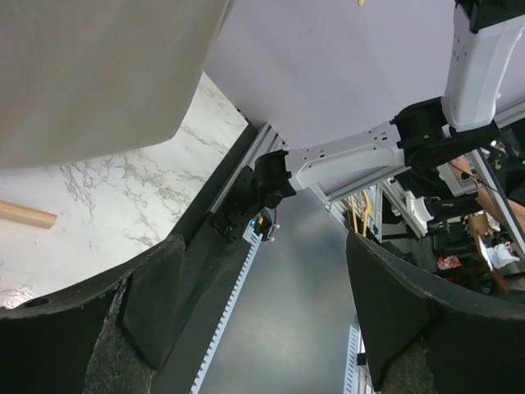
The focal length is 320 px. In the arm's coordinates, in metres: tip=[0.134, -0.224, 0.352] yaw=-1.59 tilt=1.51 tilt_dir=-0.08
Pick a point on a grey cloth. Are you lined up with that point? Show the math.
Grey cloth: pixel (101, 75)
Spot straight below the gripper: (49, 342)
Gap right in the picture ≈ -0.077 m (as if seen from straight overhead; perspective puts the point's pixel right of the landing spot)
Gap up in the picture ≈ 0.224 m
Picture right, in the arm's axes = (cos(yaw), sin(yaw)) = (cos(-1.59), sin(-1.59)) = (-0.019, -1.000)
Picture up, in the arm's axes = (-sin(yaw), cos(yaw)) = (1.000, -0.019)
Move = gap right × picture right + gap up × picture up = -0.077 × (-0.019, -1.000) + 0.224 × (1.000, -0.019) = (0.225, 0.073) m
Goal = tip + move = (0.134, -0.224) + (0.225, 0.073) = (0.359, -0.151) m
Distance to move = √(0.225² + 0.073²) = 0.237 m
Lined up (within 0.02 m)? 0.237 ≥ 0.02, so no
